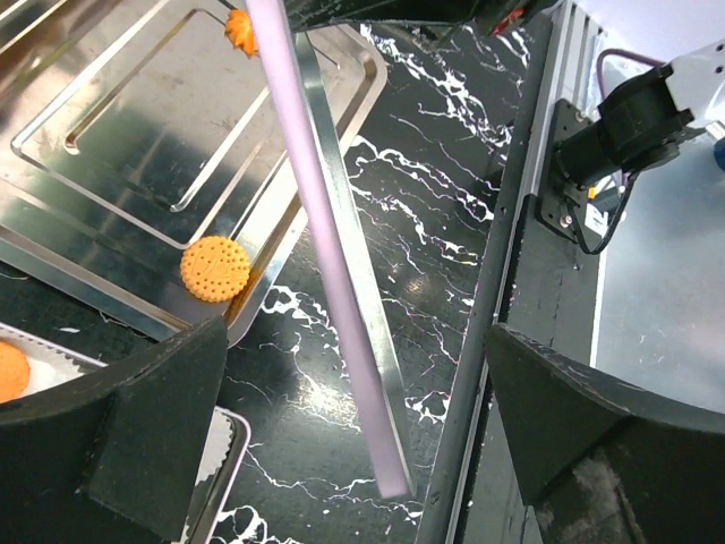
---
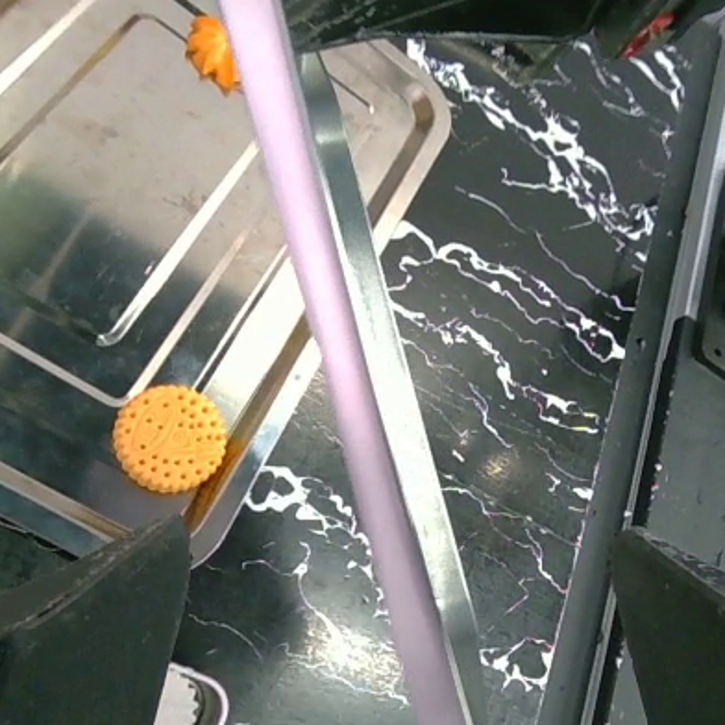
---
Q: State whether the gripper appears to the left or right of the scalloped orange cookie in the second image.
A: Right
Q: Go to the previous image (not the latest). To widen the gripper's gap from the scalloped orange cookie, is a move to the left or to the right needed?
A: Right
